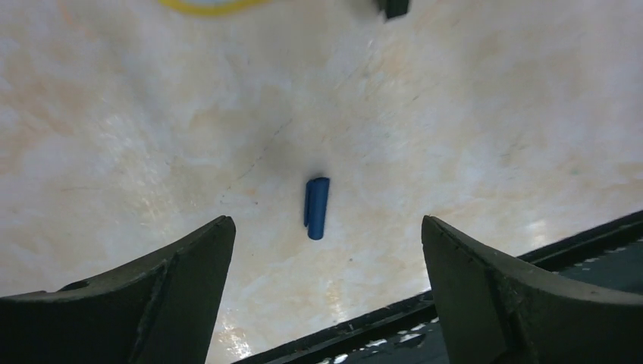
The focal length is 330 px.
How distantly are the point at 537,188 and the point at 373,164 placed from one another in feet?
0.44

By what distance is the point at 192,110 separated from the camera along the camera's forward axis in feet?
0.61

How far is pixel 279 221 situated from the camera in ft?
0.71

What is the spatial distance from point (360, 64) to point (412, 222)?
0.379 ft

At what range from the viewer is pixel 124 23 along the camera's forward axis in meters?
0.17

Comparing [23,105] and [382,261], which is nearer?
[23,105]

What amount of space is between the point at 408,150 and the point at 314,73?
79 millimetres

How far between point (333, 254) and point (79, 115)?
0.570 feet

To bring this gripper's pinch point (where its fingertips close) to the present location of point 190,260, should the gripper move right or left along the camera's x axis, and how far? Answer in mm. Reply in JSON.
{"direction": "left", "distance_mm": 44}

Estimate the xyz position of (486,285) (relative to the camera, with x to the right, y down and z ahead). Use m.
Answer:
(0.044, 0.028, 0.089)

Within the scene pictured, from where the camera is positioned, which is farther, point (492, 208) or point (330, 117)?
point (492, 208)

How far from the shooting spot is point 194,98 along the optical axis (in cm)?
18.3

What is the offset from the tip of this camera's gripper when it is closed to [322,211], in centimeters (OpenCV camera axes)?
(-0.3, -0.1, 6.3)

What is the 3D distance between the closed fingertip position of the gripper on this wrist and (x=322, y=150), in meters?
0.07

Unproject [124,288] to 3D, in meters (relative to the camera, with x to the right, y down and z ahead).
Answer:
(-0.047, 0.025, 0.076)

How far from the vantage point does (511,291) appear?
0.256 ft

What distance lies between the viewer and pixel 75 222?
7.65 inches

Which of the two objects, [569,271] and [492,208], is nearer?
[492,208]

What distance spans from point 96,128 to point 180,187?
0.05m

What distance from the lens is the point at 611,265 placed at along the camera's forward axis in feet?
0.93

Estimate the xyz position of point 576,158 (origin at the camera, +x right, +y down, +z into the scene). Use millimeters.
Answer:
(187, -17, 243)

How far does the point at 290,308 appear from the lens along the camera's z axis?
0.24 m

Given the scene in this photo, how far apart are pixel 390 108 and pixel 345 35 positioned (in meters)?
0.05

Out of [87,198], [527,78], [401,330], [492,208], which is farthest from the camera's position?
[401,330]

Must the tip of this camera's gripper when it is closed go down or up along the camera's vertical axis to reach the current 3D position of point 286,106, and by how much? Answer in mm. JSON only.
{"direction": "up", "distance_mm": 64}

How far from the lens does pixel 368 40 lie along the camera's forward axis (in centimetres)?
18.9

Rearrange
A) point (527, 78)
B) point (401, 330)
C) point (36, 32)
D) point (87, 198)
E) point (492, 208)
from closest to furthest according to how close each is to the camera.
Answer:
point (36, 32) → point (87, 198) → point (527, 78) → point (492, 208) → point (401, 330)
